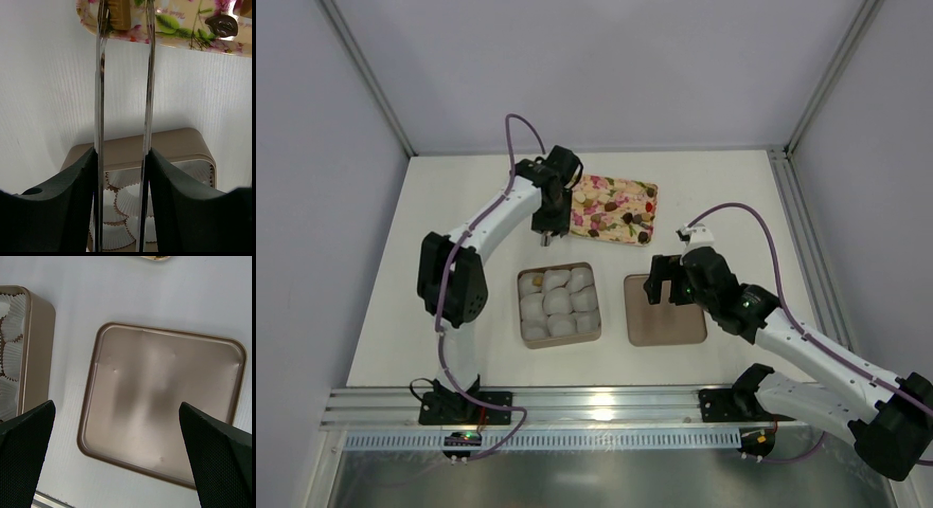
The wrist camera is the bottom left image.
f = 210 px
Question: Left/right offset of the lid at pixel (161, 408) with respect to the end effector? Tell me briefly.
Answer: Best guess: 55 millimetres to the right.

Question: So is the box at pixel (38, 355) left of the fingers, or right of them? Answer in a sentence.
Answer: It's left for the box at pixel (38, 355).

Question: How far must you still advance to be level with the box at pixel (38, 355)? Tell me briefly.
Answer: 118 millimetres ahead.

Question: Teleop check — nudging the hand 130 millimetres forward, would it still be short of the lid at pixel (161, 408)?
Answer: no

